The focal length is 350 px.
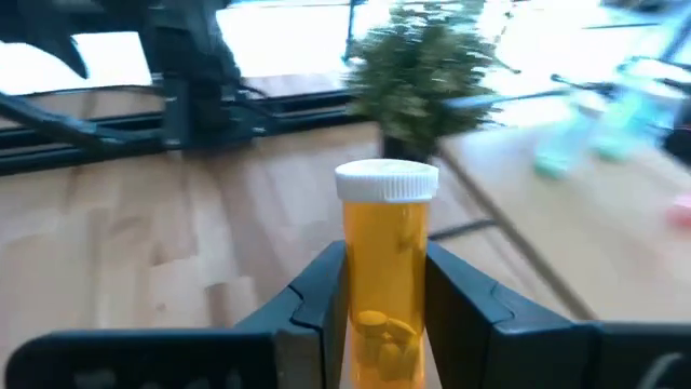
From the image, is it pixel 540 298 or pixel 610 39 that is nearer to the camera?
pixel 540 298

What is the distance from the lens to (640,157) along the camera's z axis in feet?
0.99

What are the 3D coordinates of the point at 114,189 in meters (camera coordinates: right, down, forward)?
(-0.279, -0.007, 0.409)

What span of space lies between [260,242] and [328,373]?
32.7 cm

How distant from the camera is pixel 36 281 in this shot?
12.59 inches

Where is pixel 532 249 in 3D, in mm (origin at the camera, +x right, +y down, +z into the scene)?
(113, 33, 218)

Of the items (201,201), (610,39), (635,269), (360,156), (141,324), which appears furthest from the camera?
(610,39)

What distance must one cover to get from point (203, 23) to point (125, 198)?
217 millimetres

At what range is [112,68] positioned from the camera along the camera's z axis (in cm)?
57.9

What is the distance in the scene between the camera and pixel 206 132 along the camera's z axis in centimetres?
46.5

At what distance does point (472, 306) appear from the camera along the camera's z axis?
67 mm

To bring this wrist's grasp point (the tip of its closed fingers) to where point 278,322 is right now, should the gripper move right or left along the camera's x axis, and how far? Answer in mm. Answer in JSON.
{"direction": "left", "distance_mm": 23}

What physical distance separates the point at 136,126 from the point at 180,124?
0.09m

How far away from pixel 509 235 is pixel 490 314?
0.19 metres

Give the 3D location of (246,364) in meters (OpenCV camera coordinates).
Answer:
(-0.011, 0.017, 0.035)

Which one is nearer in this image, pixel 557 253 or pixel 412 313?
pixel 412 313

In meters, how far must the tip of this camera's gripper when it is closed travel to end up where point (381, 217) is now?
0.03

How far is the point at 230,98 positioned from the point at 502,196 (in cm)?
37.1

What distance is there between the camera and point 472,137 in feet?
0.97

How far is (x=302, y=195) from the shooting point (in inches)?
17.19

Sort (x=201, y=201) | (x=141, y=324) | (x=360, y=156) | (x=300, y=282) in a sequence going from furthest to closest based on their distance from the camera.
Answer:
(x=360, y=156) → (x=201, y=201) → (x=141, y=324) → (x=300, y=282)

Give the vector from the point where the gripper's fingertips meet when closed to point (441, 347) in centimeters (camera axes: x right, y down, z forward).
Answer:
(1.1, 1.8, -2.6)

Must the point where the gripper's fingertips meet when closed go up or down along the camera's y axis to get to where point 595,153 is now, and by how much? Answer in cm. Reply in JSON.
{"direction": "up", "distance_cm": 5.4}

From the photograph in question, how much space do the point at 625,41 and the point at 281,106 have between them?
147.60 inches

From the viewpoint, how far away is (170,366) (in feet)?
0.12

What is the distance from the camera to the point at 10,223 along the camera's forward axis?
0.36 m

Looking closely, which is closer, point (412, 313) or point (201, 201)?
point (412, 313)
